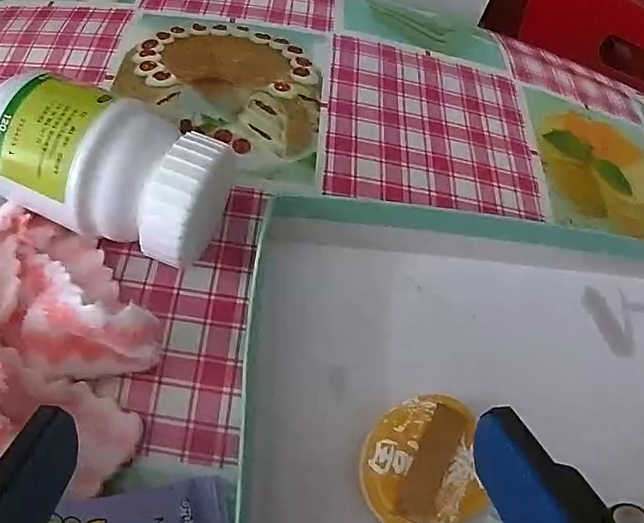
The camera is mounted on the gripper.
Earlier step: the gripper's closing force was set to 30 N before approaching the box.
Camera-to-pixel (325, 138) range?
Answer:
Around 10.0 in.
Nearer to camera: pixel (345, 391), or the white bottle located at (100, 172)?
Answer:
The white bottle located at (100, 172).
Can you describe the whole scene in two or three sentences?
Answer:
A shallow box with a pale interior and green rim sits on a pink checked tablecloth printed with food pictures, and a round yellow item lies inside it between two dark gripper fingers. To the left are a white bottle with a green label lying on its side, a pink ruffled item and part of a purple package. A red object is partly visible in the top right corner.
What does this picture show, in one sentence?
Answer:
It shows gripper fingers on either side of a round yellow item in a shallow box, on a table with a patterned cloth and a few other items.
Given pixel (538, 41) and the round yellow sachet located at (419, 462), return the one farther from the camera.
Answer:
Pixel (538, 41).
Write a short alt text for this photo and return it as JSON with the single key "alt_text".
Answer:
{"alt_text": "A gripper over a round yellow item in a shallow white box, with a white bottle and pink ruffled item on a checked tablecloth"}
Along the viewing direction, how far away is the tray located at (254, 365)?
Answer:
Around 6.9 in.
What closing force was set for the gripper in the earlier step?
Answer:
30 N
